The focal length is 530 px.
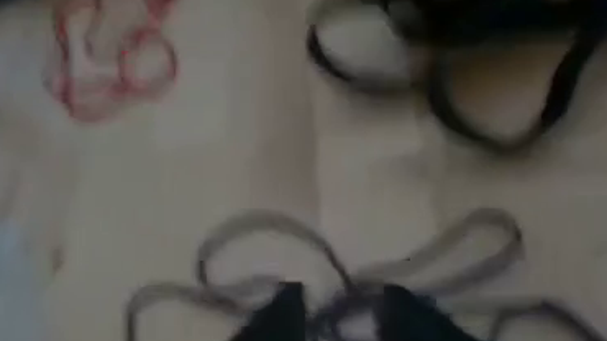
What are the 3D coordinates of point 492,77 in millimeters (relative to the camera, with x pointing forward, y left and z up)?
(217, -75, 36)

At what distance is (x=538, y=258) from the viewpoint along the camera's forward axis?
6.93 inches

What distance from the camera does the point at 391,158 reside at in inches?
8.51

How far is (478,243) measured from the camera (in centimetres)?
18.5

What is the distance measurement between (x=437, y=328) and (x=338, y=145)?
0.152 metres

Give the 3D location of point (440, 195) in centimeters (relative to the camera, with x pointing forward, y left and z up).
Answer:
(20.0, -5.1, -1.0)

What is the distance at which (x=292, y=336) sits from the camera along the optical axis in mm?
78

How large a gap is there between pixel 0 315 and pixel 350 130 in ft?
0.612

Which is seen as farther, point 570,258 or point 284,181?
point 284,181

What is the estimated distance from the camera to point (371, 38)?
0.248 metres

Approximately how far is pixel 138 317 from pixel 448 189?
0.445 ft

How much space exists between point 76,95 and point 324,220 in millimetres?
187

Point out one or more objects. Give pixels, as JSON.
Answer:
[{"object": "black rubber bands", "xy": [525, 18]}]

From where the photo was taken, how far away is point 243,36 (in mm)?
288

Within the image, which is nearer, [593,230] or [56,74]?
[593,230]

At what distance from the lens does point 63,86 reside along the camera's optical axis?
32.4cm

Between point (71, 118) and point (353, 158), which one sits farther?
point (71, 118)

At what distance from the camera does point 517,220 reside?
18.5cm
